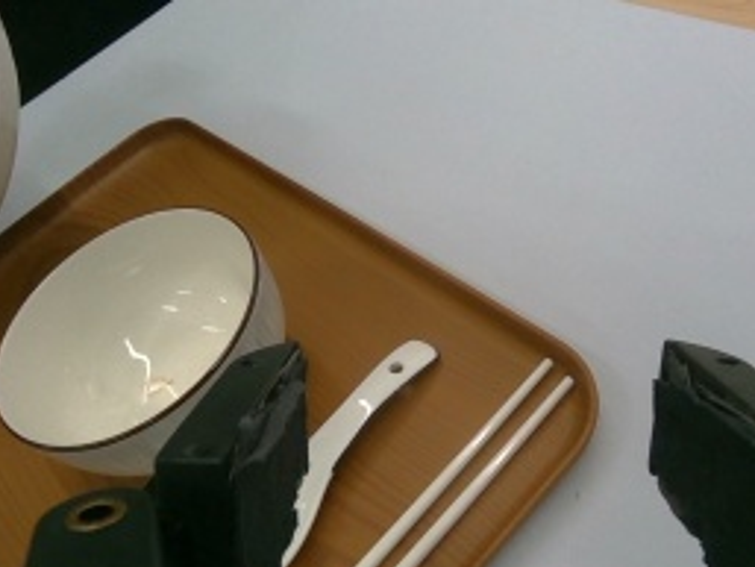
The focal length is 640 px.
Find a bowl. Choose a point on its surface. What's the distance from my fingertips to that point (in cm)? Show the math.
Where the fingertips would meet: pixel (478, 389), depth ≈ 11.2 cm
Bowl: pixel (127, 339), depth ≈ 28.3 cm
Ahead = object depth − fingertip depth = 28.3 − 11.2 = 17.1 cm
Right of the fingertips ≈ -14.2 cm
Down from the fingertips ≈ -1.2 cm
Distance = √(ahead² + right² + down²) = √(17.1² + (-14.2)² + (-1.2)²) = 22.3 cm
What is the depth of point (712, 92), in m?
0.33
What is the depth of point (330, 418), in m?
0.27
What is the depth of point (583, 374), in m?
0.24
